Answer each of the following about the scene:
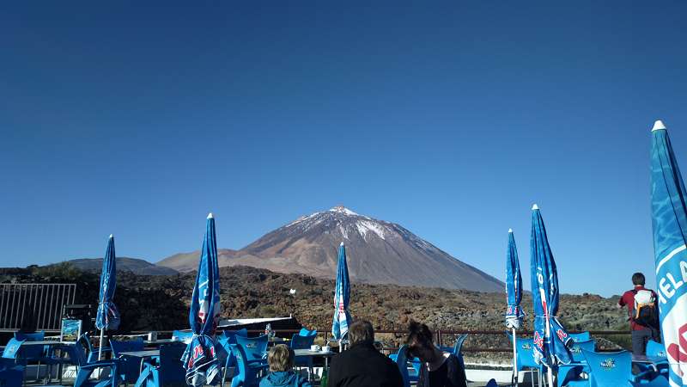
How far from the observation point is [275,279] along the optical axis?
158ft

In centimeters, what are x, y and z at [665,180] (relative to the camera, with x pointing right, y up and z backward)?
(170, 7, -284)

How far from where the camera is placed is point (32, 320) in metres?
14.8

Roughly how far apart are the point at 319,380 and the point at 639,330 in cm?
526

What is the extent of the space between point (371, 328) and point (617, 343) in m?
20.0

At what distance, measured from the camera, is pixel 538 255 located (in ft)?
18.5

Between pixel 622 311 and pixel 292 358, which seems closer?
pixel 292 358

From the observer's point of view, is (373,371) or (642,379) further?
(642,379)

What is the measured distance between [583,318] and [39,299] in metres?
25.2

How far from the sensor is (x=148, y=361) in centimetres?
599

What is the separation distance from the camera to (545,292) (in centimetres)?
546

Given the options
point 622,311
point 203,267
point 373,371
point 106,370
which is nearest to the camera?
point 373,371

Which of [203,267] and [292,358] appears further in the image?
[203,267]

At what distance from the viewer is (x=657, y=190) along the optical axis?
2.85 meters

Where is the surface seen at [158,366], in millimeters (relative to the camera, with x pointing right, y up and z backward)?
(-1905, -1781, -5551)

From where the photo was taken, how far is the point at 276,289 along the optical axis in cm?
4253

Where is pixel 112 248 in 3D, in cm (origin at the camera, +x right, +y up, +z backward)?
(-389, -93, -905)

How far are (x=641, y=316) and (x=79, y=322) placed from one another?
8997 mm

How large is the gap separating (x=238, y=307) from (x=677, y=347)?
3333 cm

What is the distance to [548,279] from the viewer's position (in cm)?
545

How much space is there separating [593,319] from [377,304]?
42.5ft

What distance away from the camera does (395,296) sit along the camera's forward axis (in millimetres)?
39469

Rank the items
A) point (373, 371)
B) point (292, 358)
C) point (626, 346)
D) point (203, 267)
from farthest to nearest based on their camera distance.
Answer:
point (626, 346)
point (203, 267)
point (292, 358)
point (373, 371)
